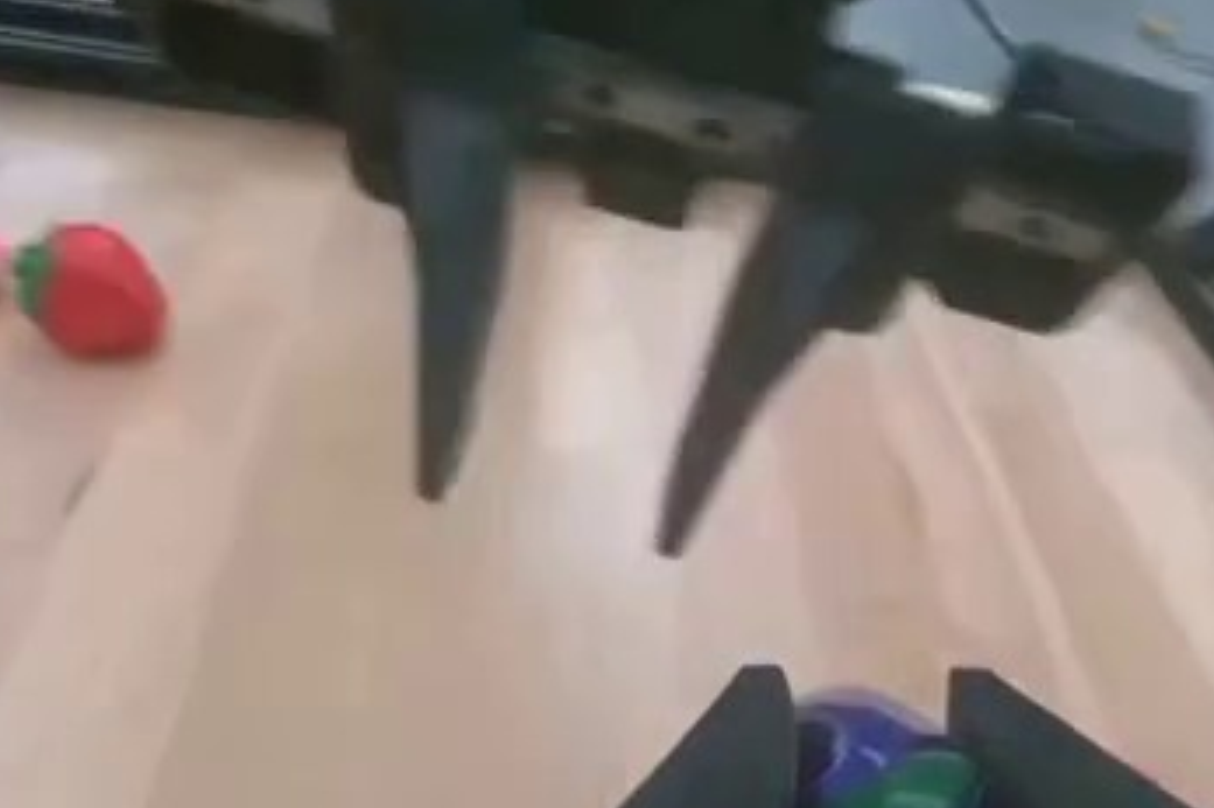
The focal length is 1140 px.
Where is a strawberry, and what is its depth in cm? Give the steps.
Location: (89, 288)
Edges: (39, 327), (144, 264)
Apparent size = sqrt((144 - 39)^2 + (327 - 264)^2) = 122 px
Physical size: about 4.1 cm
Depth = focal length * physical size / apparent size = 1140 * 4.1 / 122 = 38.3 cm
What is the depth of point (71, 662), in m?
0.32
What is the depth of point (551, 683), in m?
0.35
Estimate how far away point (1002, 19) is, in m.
3.53
